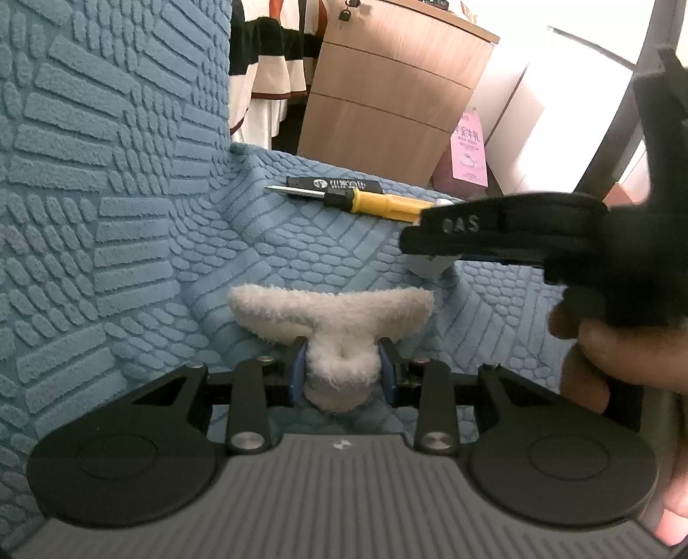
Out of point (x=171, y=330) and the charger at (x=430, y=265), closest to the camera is point (x=171, y=330).
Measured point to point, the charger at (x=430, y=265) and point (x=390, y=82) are 680 mm apart.
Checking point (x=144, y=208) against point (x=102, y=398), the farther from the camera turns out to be point (x=144, y=208).
